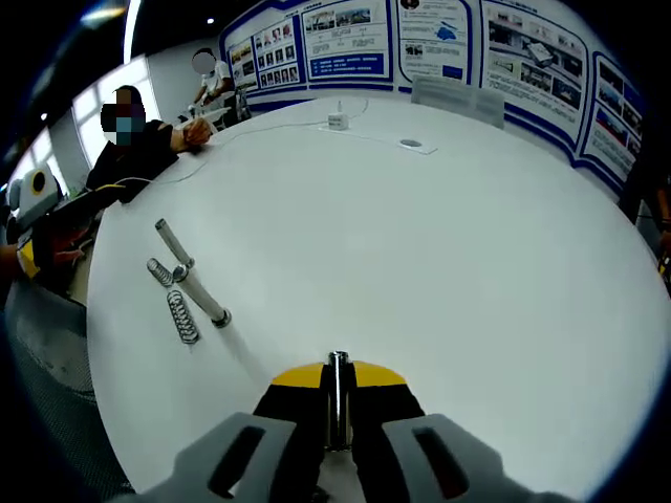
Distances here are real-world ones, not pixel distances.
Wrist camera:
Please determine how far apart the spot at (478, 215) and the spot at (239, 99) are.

3.057m

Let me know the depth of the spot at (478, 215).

0.210m

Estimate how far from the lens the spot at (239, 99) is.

2.042m

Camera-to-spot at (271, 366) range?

0.125m

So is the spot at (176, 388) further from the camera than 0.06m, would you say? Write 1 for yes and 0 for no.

1

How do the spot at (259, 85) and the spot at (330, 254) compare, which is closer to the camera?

the spot at (330, 254)

